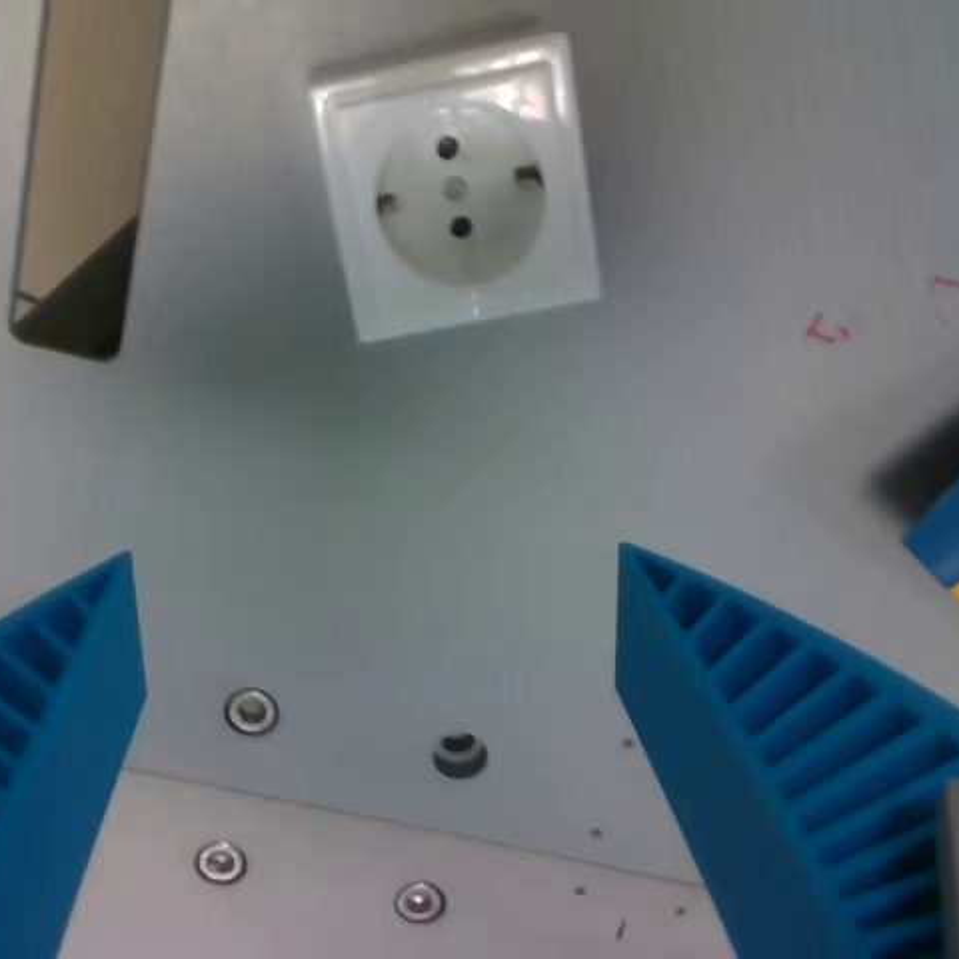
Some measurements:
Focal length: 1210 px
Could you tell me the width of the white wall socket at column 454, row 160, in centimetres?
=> It measures about 6.0 centimetres.
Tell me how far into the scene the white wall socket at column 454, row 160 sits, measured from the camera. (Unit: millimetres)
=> The depth is 295 millimetres.
